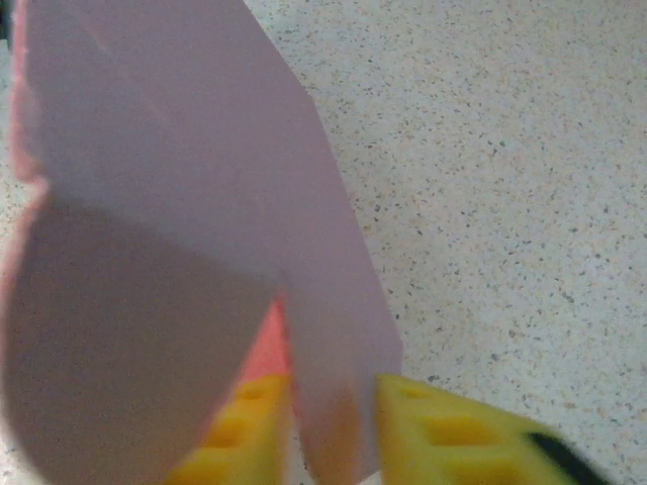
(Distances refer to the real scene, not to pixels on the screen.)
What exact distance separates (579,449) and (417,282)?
112mm

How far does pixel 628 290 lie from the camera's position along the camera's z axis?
0.232 m

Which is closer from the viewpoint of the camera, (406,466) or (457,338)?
(406,466)

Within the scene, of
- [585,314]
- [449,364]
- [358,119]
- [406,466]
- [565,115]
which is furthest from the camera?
[565,115]

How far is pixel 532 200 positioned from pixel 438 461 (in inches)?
9.20

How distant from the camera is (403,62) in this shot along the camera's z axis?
28.7 centimetres

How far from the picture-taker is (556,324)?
0.714 ft

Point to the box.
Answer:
(183, 183)

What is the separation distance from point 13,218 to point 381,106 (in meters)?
0.225

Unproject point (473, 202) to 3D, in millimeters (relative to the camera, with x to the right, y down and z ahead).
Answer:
(92, -27, 244)

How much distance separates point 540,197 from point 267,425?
0.796ft

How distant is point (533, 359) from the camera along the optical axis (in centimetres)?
20.8

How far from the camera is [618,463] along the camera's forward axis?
0.192 m

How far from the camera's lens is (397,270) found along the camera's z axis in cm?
21.9

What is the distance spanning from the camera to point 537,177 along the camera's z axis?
0.848 ft

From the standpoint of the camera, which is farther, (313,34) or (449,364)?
(313,34)

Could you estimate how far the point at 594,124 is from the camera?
0.937 feet

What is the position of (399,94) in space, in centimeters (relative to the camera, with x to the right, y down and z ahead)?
(5.2, -10.6, 27.4)
